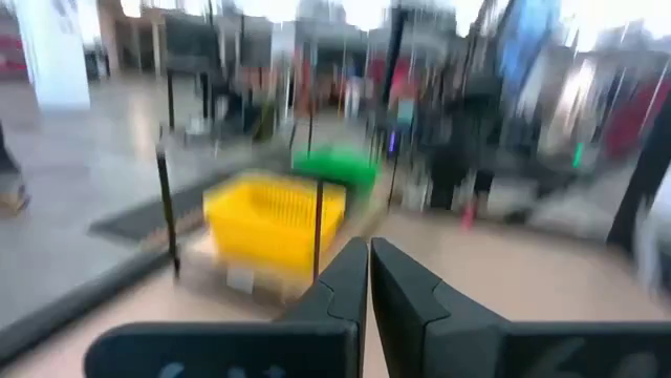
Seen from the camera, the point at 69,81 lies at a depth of 3.733 m.
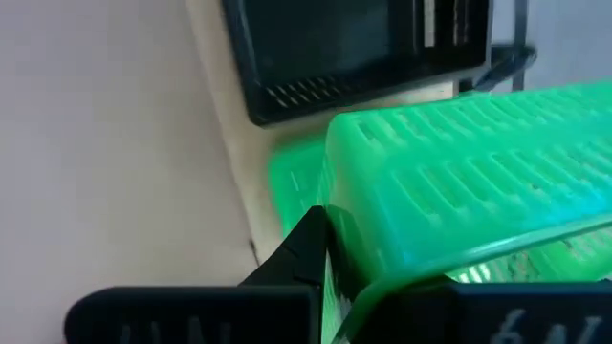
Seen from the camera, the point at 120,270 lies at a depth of 0.273 m.
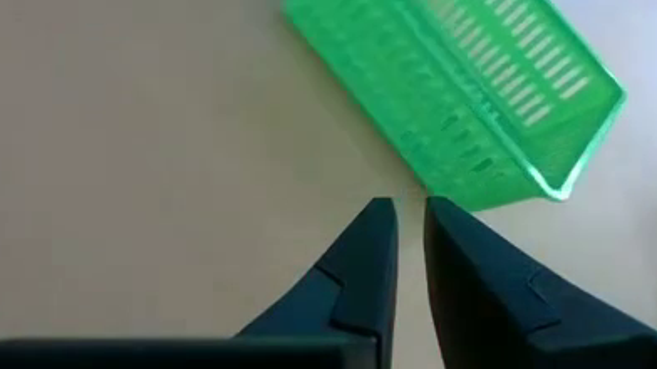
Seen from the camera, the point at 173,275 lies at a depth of 0.176 m.
